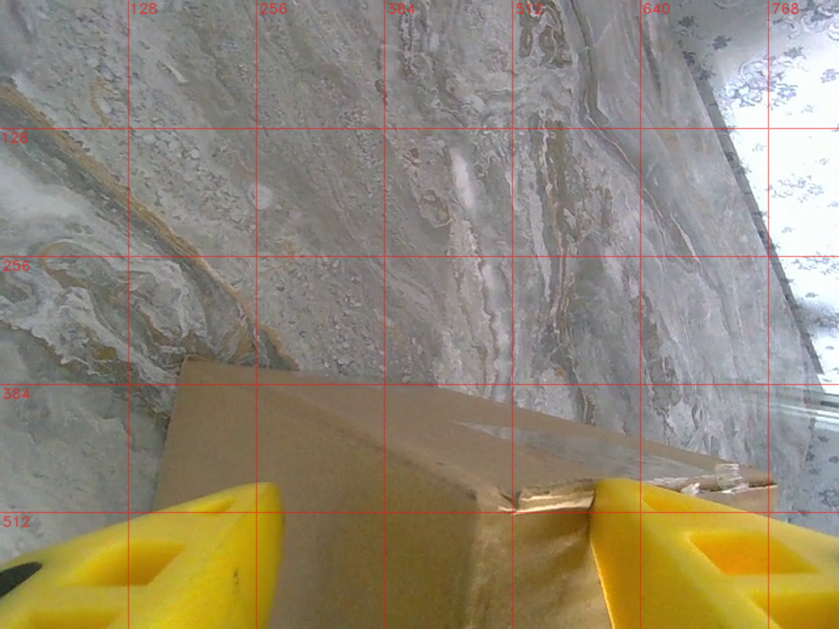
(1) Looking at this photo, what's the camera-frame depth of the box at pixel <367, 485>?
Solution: Approximately 0.10 m.
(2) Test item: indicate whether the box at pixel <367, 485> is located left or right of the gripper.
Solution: Easy: left.
